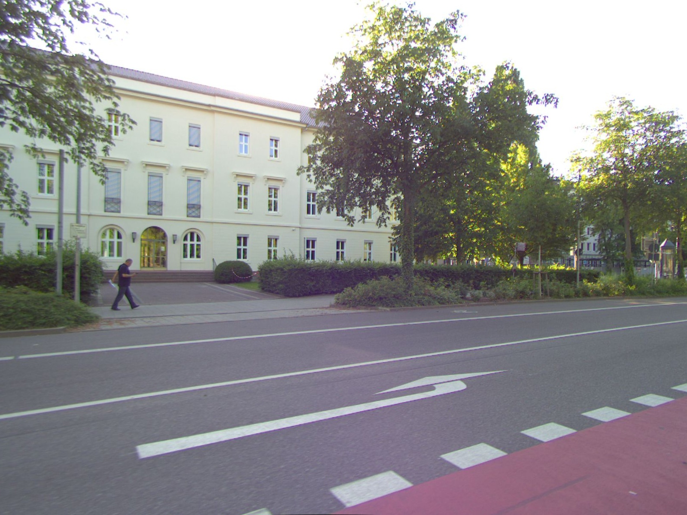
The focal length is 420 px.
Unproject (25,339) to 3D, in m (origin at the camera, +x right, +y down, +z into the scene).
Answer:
(-6.36, 1.58, 8.18)

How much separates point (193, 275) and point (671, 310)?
2595cm

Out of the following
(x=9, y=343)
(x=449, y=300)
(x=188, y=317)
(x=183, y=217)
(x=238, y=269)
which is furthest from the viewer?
(x=183, y=217)

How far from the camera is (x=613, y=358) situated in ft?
22.7

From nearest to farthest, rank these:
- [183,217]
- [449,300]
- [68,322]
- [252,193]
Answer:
[68,322] < [449,300] < [183,217] < [252,193]

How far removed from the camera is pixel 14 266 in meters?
13.8

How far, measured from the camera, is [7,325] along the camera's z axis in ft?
30.0

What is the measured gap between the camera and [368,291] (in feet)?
51.4

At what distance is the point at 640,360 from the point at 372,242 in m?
34.3

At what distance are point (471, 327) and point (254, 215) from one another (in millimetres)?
26966

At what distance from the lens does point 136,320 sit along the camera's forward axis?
36.1ft

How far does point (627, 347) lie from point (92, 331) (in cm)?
1080

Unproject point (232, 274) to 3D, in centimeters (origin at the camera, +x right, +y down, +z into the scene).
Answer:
(-742, 112, 2802)

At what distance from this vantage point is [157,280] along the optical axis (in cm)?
2703

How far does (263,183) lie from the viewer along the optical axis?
34.9 m

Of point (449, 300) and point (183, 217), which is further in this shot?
point (183, 217)

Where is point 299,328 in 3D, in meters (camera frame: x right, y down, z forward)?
(-1.04, 1.57, 9.72)

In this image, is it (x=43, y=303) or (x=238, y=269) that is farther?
(x=238, y=269)

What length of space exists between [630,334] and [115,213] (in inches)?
1188

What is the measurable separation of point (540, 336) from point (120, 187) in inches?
1155

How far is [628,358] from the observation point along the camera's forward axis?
6.91 meters

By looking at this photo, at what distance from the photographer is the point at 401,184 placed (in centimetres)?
1709

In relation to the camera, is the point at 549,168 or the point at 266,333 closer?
the point at 266,333
